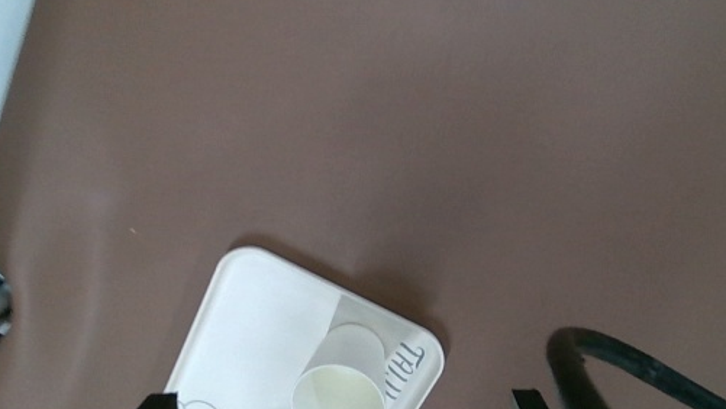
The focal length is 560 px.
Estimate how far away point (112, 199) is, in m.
0.502
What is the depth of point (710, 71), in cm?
41.6
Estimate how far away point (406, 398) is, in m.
0.522
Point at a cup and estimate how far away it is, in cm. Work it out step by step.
Location: (338, 399)
Opposite edges: (296, 385), (381, 385)
Span in the image = 381 - 296 = 85 px
True span ≈ 7.0 cm
Depth = focal length * true span / span in the image = 560 * 7.0 / 85 = 46.1 cm
